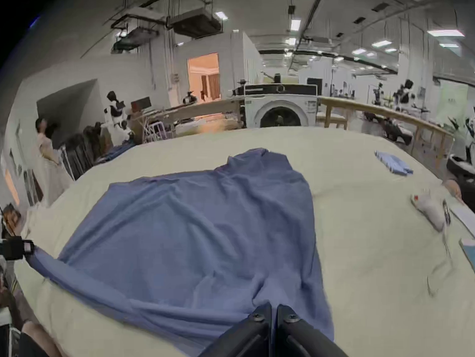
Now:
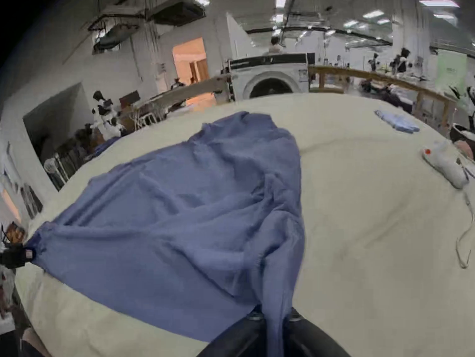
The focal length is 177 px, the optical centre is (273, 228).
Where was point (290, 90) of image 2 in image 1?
[299, 119]
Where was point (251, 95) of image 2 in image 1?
[262, 122]
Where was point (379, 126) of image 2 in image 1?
[378, 169]
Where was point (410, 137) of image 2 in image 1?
[403, 180]
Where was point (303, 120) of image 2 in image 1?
[313, 161]
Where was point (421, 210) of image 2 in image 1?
[403, 249]
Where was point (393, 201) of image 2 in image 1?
[382, 241]
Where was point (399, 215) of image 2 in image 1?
[385, 253]
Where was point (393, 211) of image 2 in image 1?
[381, 250]
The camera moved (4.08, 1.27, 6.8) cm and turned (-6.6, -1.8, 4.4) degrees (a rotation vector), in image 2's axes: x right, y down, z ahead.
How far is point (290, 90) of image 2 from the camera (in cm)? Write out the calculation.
In image 1: (299, 119)
Lens distortion: too large to triangulate
Estimated depth ~ 111.1 cm
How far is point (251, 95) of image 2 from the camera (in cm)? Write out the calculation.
In image 1: (262, 122)
Lens distortion: too large to triangulate
Estimated depth ~ 114.3 cm
